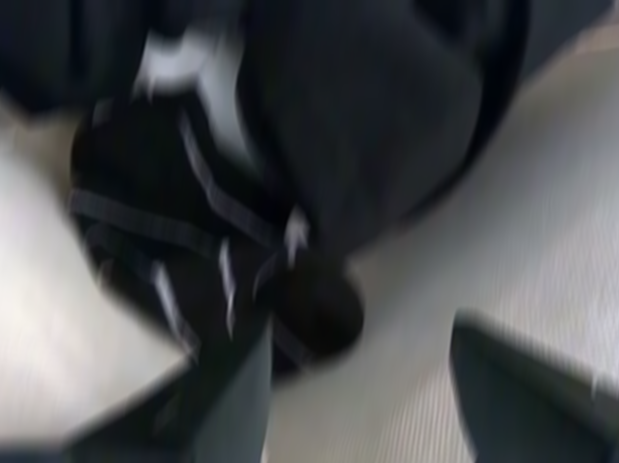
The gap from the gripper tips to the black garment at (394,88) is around 4 in.
